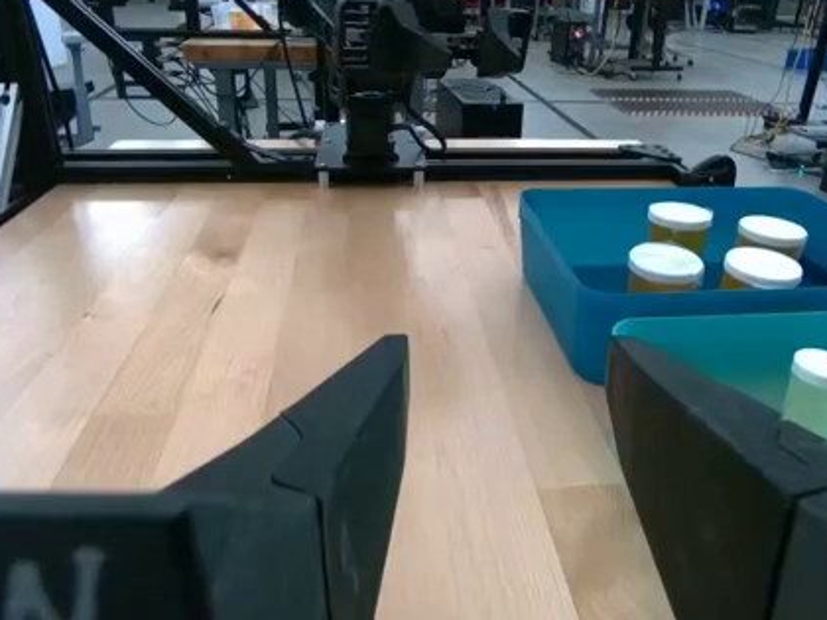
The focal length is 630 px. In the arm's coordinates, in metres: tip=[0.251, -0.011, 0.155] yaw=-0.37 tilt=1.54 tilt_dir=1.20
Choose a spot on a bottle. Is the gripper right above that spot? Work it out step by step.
Bottle: pixel (822, 376)
Where the gripper would land: below the image
Error right in the image ≈ 0.168 m
Error up in the image ≈ 0.158 m
Image right, in the arm's axes = (cos(yaw), sin(yaw)) = (cos(-0.37), sin(-0.37)) = (0.932, -0.362)
Image up, in the arm's axes = (-sin(yaw), cos(yaw)) = (0.362, 0.932)
Move = error right × image right + error up × image up = 0.168 × (0.932, -0.362) + 0.158 × (0.362, 0.932) = (0.214, 0.086) m
New position = tip + move = (0.251, -0.011) + (0.214, 0.086) = (0.465, 0.075) m
Length of the move = √(0.214² + 0.086²) = 0.231 m
Lined up (within 0.02 m)? 0.231 ≥ 0.02, so no
